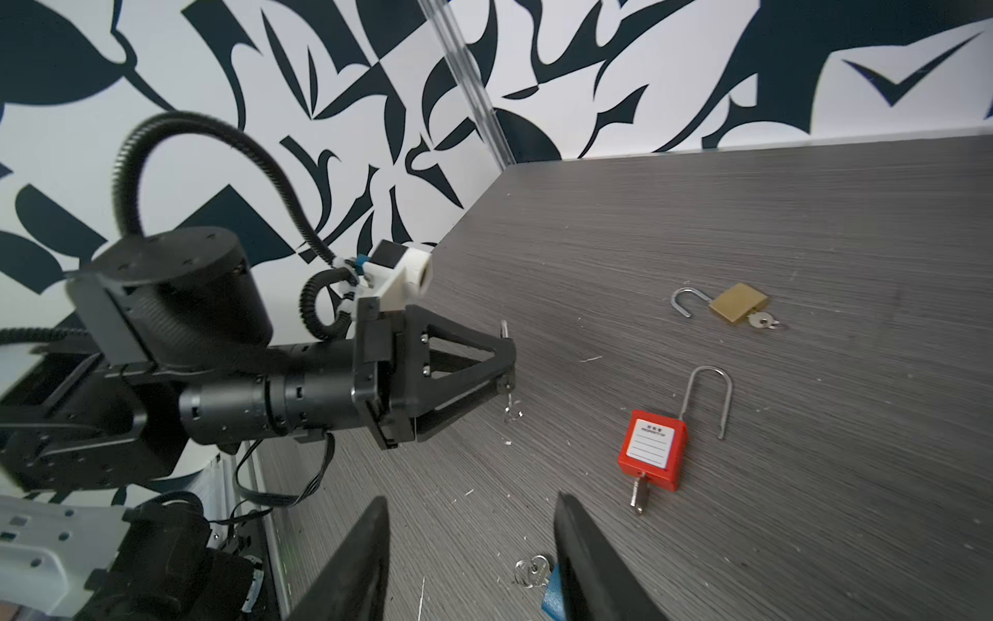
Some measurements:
end effector tip to the small key seen at (760, 320) distance: 32.3 centimeters
